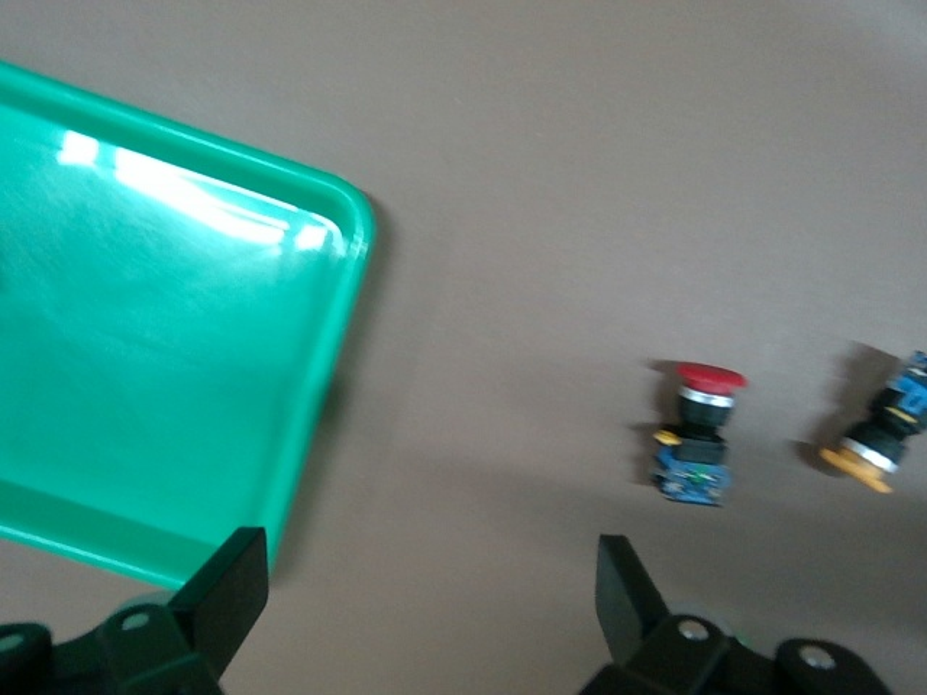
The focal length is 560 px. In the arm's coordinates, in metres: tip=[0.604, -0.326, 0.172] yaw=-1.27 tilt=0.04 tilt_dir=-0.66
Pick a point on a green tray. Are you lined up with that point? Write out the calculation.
Green tray: at (181, 264)
Where the gripper would land: (441, 437)
Error right in the picture ≈ -0.149 m
Error up in the picture ≈ 0.106 m
Picture right, in the arm's axes = (cos(yaw), sin(yaw)) = (cos(-1.27), sin(-1.27)) = (0.296, -0.955)
Picture up, in the arm's axes = (-sin(yaw), cos(yaw)) = (0.955, 0.296)
Move = error right · picture right + error up · picture up = -0.149 · (0.296, -0.955) + 0.106 · (0.955, 0.296) = (0.057, 0.174) m
New position = tip + move = (0.604, -0.326) + (0.057, 0.174) = (0.661, -0.152) m
Distance to move = √(0.057² + 0.174²) = 0.183 m
Lined up (within 0.02 m)? 0.183 ≥ 0.02, so no
